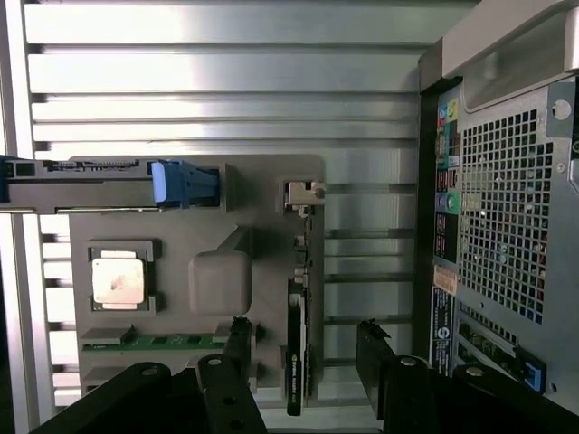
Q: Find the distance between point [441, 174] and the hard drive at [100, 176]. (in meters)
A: Roughly 0.247 m.
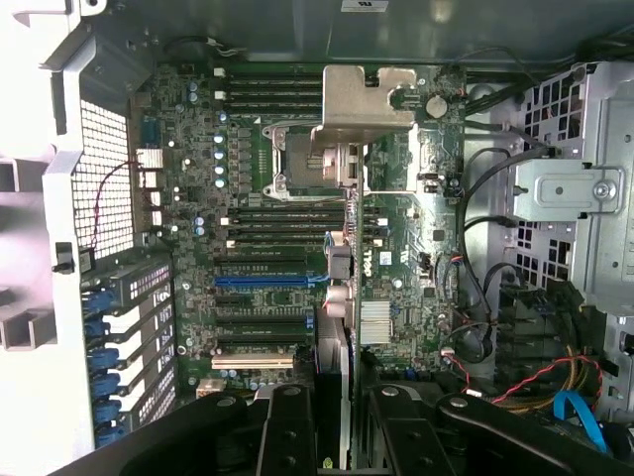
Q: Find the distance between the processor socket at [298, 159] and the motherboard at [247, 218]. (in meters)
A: Roughly 0.075 m.
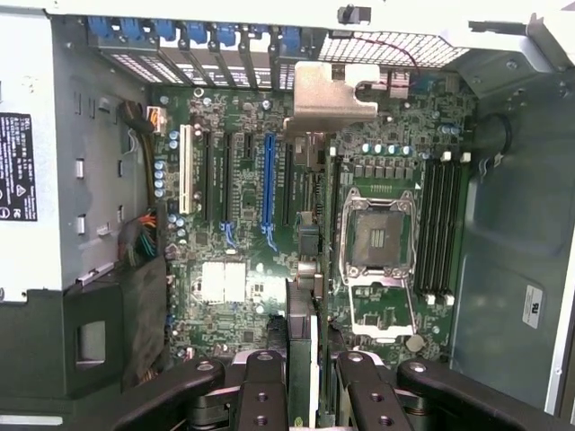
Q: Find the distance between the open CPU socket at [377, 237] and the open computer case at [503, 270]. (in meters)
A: Roughly 0.116 m.
